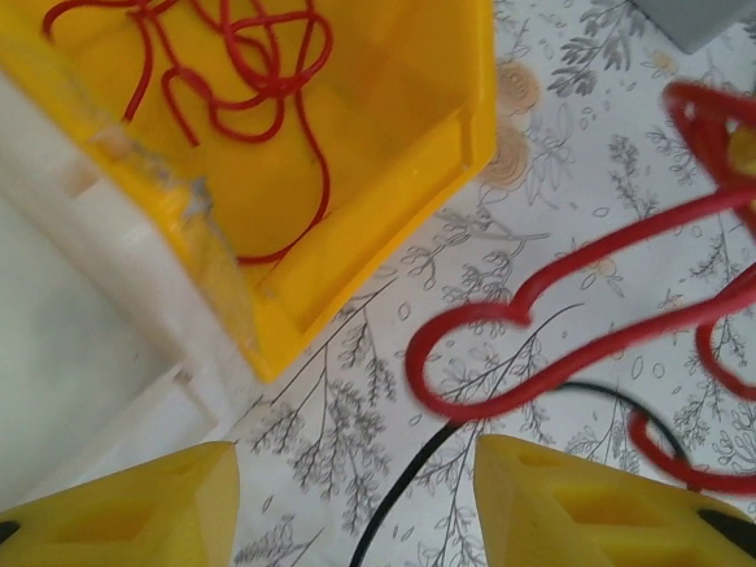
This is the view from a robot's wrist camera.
For the fingertips to be even with the yellow bin at pixel <445, 109>, the arm must advance 0.12 m.
Judging by the wrist camera, the tool tip reaches alignment with the yellow bin at pixel <445, 109> by moving up.
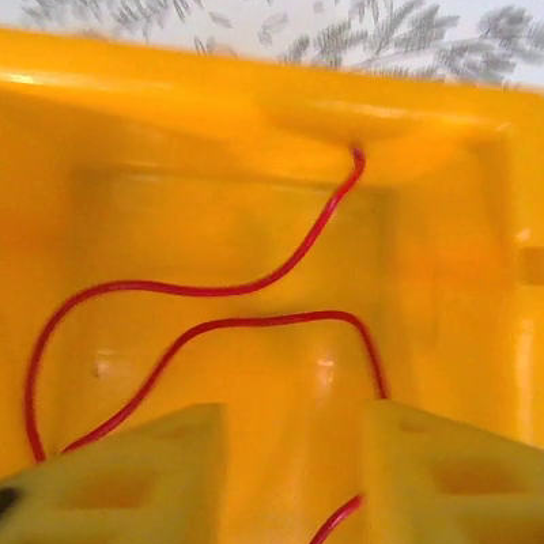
For the fingertips to be even with the yellow plastic bin at pixel <486, 170>, the arm must advance 0.03 m.
Judging by the wrist camera, the tool tip reaches alignment with the yellow plastic bin at pixel <486, 170> by moving up.
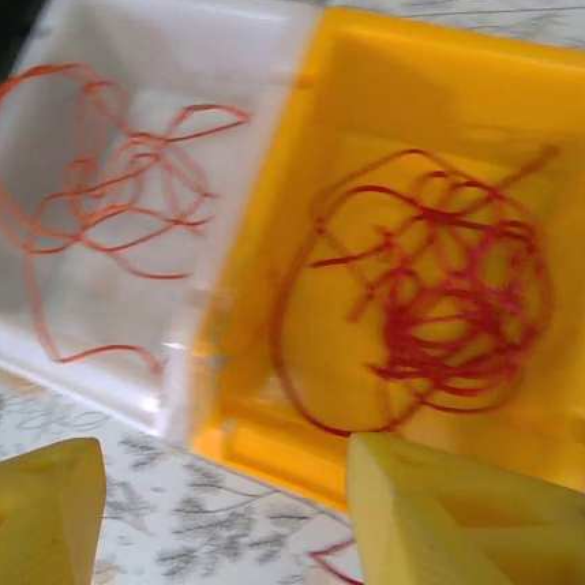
For the fingertips to be even with the yellow bin at pixel <420, 81>, the arm must advance 0.14 m.
Judging by the wrist camera, the tool tip reaches alignment with the white bin at pixel <187, 53> by moving up.
